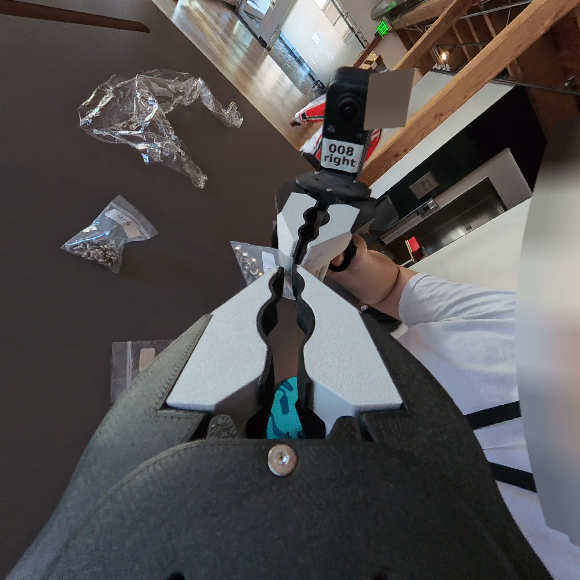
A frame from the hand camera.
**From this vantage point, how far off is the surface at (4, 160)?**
approx. 18.3 cm

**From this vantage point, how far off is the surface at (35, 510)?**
approx. 11.7 cm

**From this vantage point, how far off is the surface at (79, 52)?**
approx. 29.7 cm

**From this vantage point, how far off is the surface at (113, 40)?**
approx. 35.9 cm

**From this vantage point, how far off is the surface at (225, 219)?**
approx. 32.5 cm

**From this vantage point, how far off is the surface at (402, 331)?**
approx. 205.4 cm

